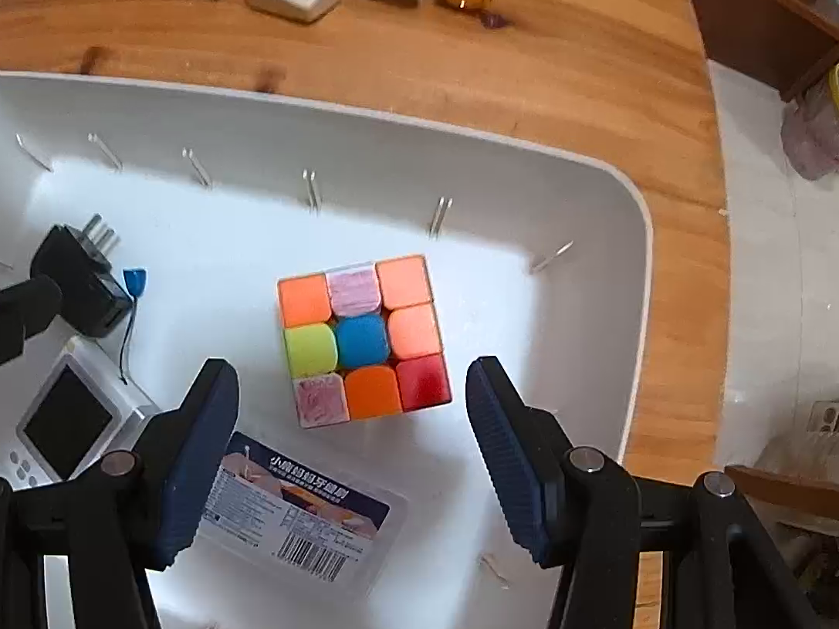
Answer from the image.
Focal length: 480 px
In the real world, how wide is the colour cube at <361, 334>?
=> 0.052m
